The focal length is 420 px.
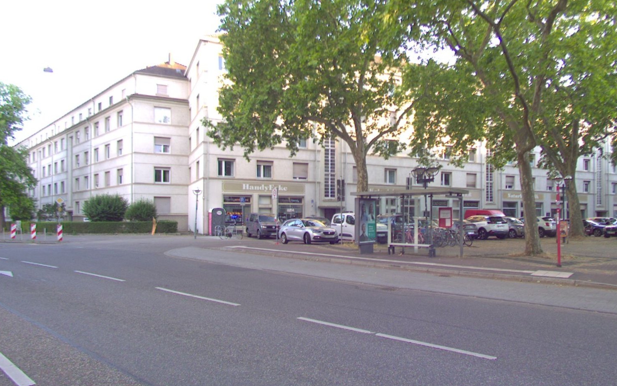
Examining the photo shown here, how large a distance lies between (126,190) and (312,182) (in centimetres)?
1932

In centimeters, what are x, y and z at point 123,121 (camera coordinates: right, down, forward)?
(-1932, -720, 4447)

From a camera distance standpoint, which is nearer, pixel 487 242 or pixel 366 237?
pixel 366 237

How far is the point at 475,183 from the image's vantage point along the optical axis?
160ft

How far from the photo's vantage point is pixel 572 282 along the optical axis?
10106 mm

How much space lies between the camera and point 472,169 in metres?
48.6

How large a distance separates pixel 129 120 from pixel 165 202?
889 centimetres

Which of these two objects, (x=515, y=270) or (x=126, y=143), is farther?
(x=126, y=143)

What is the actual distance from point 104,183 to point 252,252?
119 ft

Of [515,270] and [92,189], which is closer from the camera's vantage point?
[515,270]

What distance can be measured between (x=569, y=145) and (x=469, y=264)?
901 inches

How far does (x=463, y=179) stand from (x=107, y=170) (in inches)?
1599

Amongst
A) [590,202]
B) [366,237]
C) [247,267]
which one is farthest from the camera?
[590,202]

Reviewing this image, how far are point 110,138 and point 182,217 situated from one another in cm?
1256

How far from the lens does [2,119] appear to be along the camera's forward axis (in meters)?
48.4

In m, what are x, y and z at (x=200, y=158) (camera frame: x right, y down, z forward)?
(-9.55, -2.96, 37.30)

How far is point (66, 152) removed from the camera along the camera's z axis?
59370mm

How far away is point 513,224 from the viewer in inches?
1116

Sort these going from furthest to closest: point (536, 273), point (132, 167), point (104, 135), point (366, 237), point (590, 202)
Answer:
point (590, 202), point (104, 135), point (132, 167), point (366, 237), point (536, 273)

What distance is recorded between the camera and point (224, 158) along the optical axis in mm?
36834

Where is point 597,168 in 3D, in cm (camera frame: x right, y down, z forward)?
(4138, -337, 5841)

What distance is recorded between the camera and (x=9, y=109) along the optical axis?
166 feet

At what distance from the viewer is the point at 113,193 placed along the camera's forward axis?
45942 millimetres
